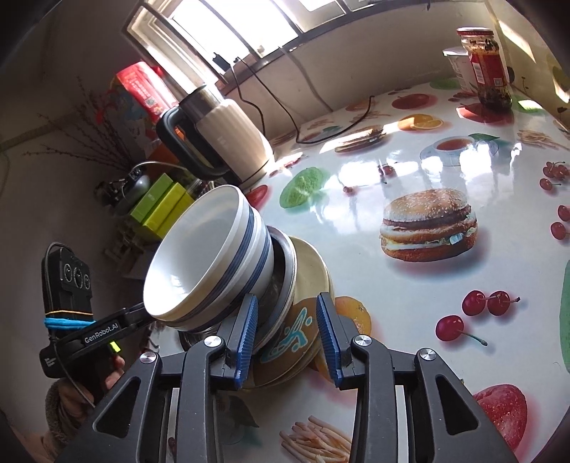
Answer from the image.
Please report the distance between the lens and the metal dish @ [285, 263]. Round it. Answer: 0.15 m
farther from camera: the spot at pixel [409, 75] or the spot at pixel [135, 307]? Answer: the spot at pixel [409, 75]
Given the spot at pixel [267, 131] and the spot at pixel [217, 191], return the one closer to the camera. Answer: the spot at pixel [217, 191]
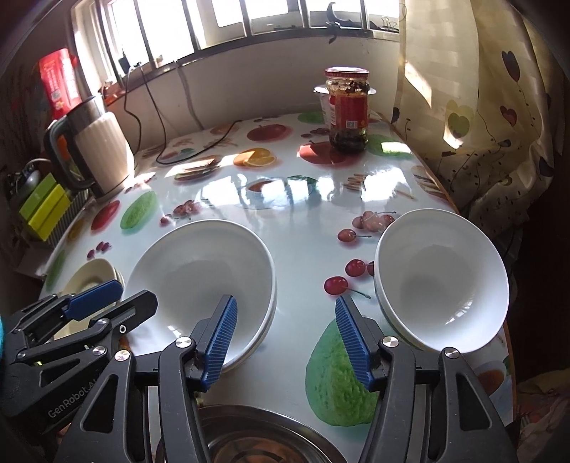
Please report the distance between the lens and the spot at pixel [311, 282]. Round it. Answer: 0.19 m
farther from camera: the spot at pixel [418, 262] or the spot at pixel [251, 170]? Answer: the spot at pixel [251, 170]
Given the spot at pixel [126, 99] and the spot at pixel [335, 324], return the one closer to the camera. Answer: the spot at pixel [335, 324]
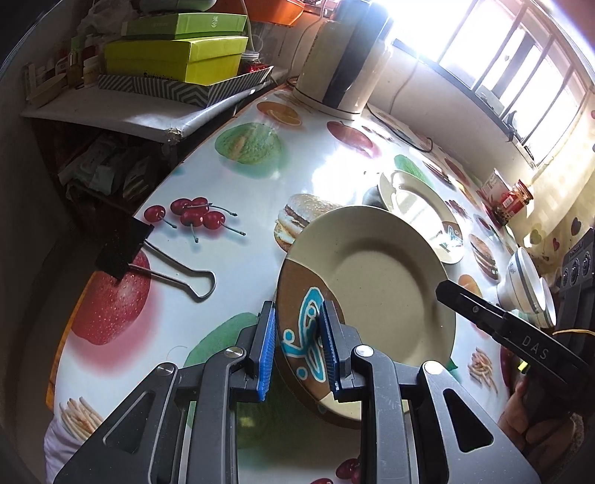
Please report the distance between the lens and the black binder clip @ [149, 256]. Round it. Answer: 0.14 m
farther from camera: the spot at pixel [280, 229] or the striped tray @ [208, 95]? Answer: the striped tray @ [208, 95]
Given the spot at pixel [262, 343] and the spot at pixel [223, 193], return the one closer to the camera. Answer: the spot at pixel [262, 343]
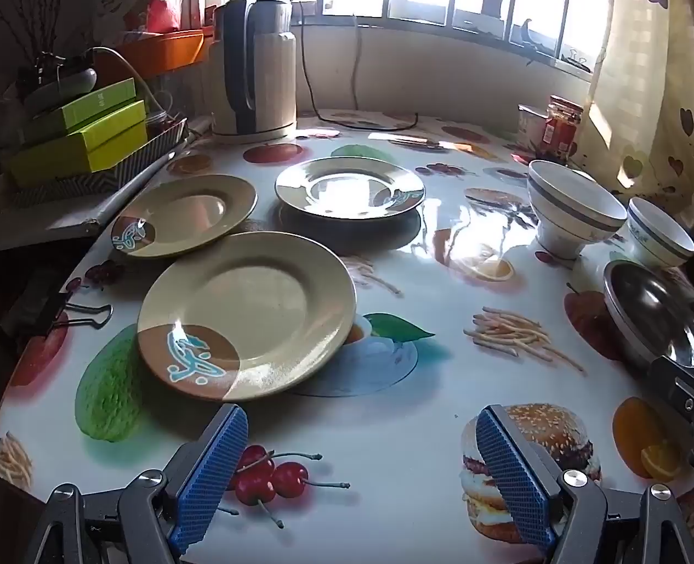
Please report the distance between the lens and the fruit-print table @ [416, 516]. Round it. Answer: 0.13 m
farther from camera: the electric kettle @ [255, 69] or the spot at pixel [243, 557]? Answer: the electric kettle @ [255, 69]
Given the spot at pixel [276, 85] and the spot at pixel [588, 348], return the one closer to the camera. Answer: the spot at pixel [588, 348]
